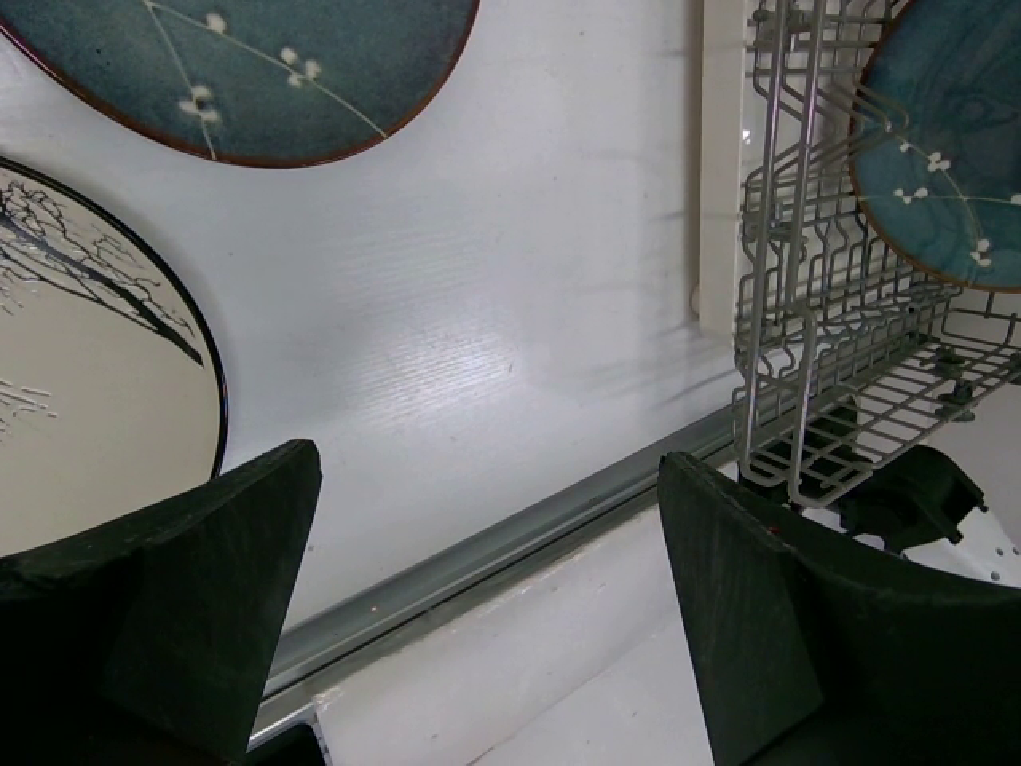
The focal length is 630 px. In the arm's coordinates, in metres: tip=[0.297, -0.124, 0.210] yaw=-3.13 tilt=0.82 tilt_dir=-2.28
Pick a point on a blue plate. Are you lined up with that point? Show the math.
Blue plate: at (937, 184)
Going straight down, the gripper lands at: (264, 322)
Offset right in the image ≈ 0.422 m
Offset up in the image ≈ 0.070 m
Image right, in the arm's axes = (cos(yaw), sin(yaw)) = (cos(-3.13), sin(-3.13)) = (-1.000, -0.012)
Image up, in the arm's axes = (-sin(yaw), cos(yaw)) = (0.012, -1.000)
Move = offset right × image right + offset up × image up = 0.422 × (-1.000, -0.012) + 0.070 × (0.012, -1.000) = (-0.421, -0.075) m
Target = tip + move = (0.297, -0.124) + (-0.421, -0.075) = (-0.124, -0.199) m
Distance to move = √((-0.421)² + (-0.075)²) = 0.428 m
Lined up (within 0.02 m)? 0.428 ≥ 0.02, so no
